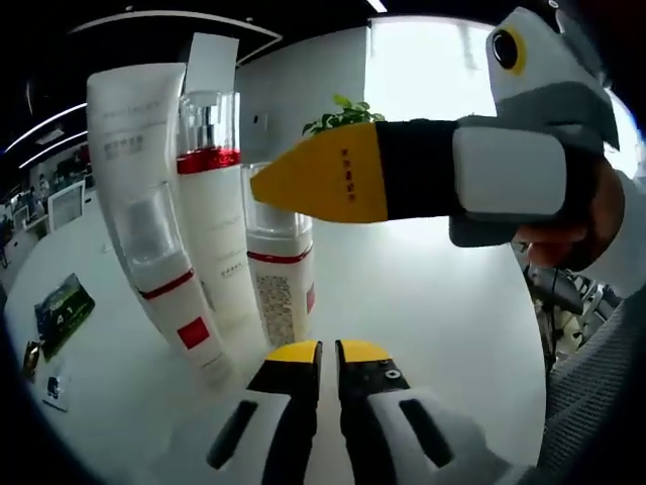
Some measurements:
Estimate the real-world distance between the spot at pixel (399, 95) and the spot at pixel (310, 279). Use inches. Around 96.7 in
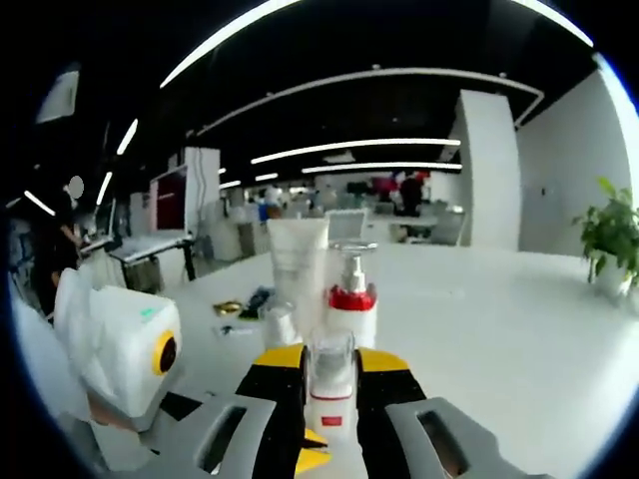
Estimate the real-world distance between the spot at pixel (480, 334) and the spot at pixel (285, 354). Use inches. Around 12.8 in
